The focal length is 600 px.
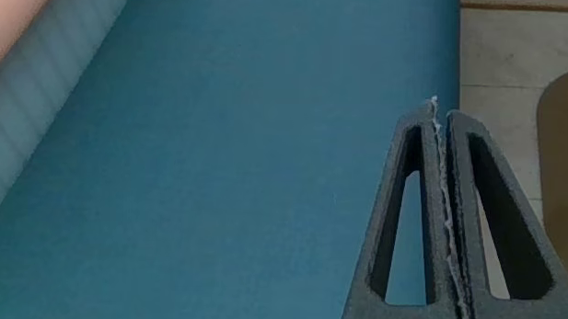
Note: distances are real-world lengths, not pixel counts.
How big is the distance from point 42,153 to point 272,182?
11.98 inches

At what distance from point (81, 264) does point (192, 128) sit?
0.692ft

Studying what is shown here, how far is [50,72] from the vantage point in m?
0.865

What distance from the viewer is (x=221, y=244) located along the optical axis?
0.665 metres

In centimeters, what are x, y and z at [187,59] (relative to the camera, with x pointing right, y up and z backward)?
(-13.4, 14.5, -88.4)

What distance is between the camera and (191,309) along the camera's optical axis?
0.623 m

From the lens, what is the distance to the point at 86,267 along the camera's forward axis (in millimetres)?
679

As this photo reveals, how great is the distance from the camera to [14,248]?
0.715m

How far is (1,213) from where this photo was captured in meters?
0.752

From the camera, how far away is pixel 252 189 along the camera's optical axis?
0.707m

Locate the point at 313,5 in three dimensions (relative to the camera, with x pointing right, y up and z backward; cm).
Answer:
(4.7, 24.0, -92.6)

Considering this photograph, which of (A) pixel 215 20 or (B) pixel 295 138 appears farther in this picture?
(A) pixel 215 20

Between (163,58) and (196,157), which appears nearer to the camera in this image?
(196,157)

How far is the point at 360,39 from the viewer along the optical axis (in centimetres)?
85.5

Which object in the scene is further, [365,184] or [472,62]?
[472,62]

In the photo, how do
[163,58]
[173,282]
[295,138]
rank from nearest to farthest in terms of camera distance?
1. [173,282]
2. [295,138]
3. [163,58]

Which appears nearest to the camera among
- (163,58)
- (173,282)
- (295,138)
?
(173,282)

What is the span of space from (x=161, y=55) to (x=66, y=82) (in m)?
0.134

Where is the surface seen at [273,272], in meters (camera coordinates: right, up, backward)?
(-0.009, -0.115, -0.632)

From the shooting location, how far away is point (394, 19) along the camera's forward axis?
87.7 cm

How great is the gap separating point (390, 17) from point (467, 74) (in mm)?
593

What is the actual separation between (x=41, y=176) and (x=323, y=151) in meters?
0.343
